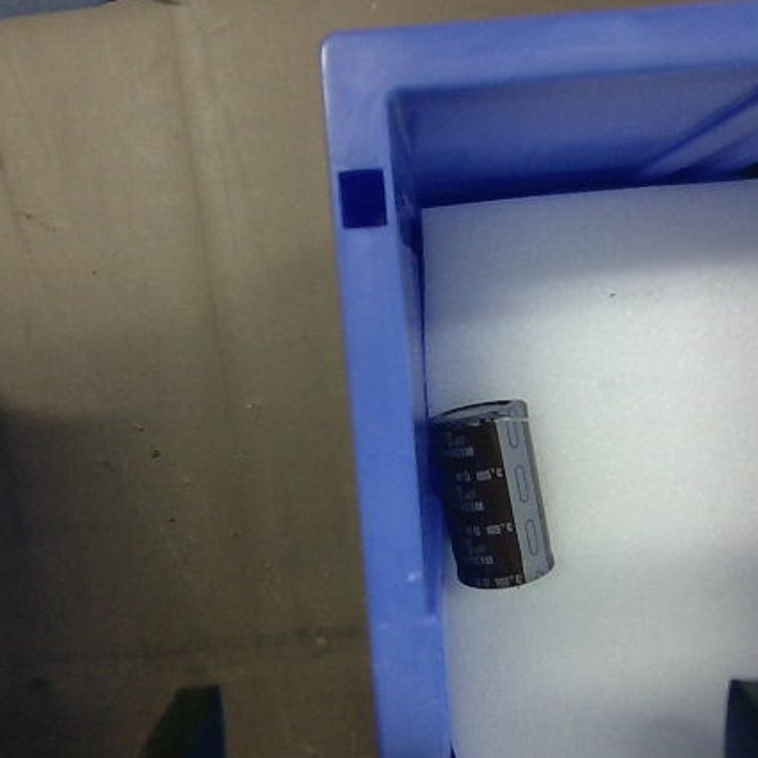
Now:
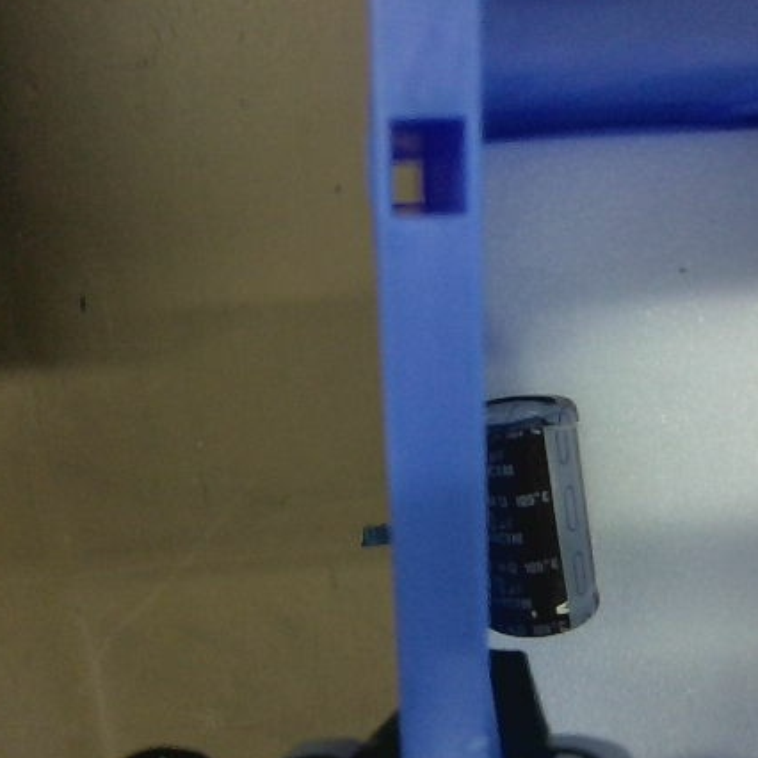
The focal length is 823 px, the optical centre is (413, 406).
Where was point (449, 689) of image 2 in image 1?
moved
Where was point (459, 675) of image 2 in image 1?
moved
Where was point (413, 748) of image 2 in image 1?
on the gripper
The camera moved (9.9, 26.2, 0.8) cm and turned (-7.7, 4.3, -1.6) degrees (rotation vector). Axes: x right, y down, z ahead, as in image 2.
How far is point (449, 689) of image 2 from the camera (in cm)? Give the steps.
In image 1: it moved, so can't triangulate
Estimated depth ~ 10.8 cm
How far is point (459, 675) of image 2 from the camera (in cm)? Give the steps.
In image 1: it moved, so can't triangulate
Estimated depth ~ 10.8 cm
